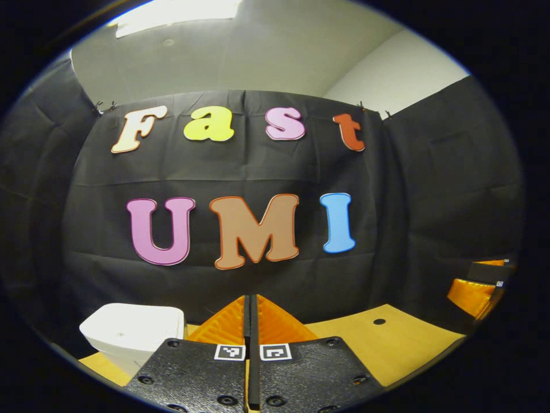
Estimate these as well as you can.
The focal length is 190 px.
Going by depth from the camera, is point (380, 323) the nearer one relative to point (135, 261)? Return a boolean.
true

What is the Euclidean distance between point (380, 323) and point (113, 266)?
112.1 cm

What's the z-distance of point (130, 210) from the camera?
56.6 cm

